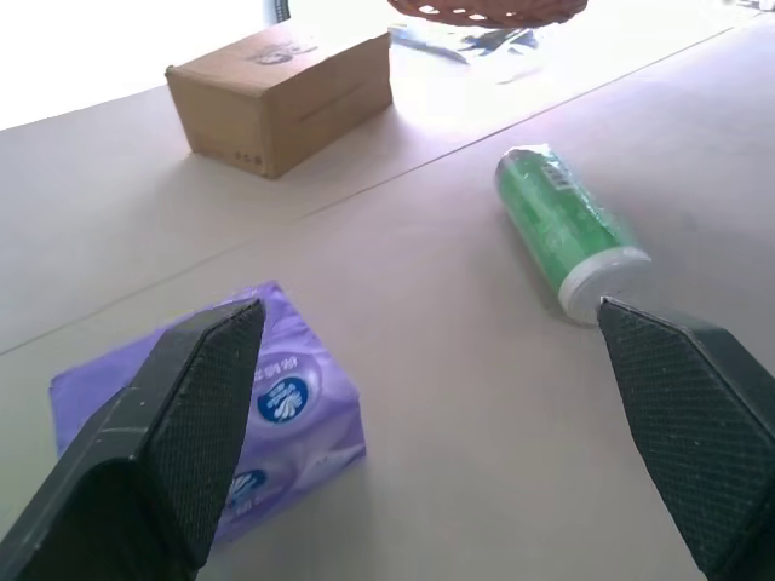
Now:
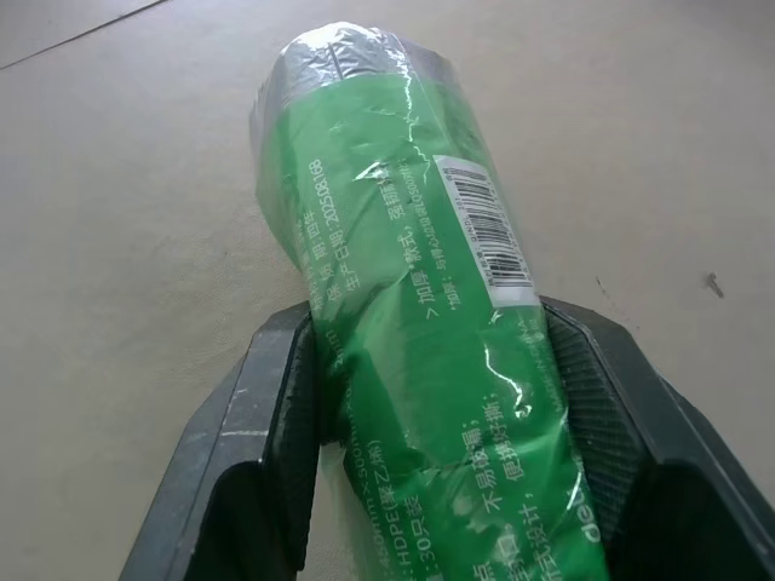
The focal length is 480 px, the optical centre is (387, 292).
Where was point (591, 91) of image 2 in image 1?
[616, 162]
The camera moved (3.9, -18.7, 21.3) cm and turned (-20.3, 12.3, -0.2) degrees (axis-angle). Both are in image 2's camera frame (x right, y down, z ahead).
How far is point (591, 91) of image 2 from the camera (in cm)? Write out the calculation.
In image 1: (616, 162)
Lens distortion: small
With the camera's turn undone = (616, 162) rotated by (20.3, -12.3, 0.2) degrees = (527, -28)
Disparity in y = -28 - 91 = -119 px
Pixels from centre = -28 - 292 = -320 px
Depth = (focal length × move down - pixels from centre × move ahead) / disparity = (480 × (-18.7) - (-320) × 21.3) / (-119) = (-8976 - (-6816)) / (-119) = -2160 / (-119) = 18.2 cm
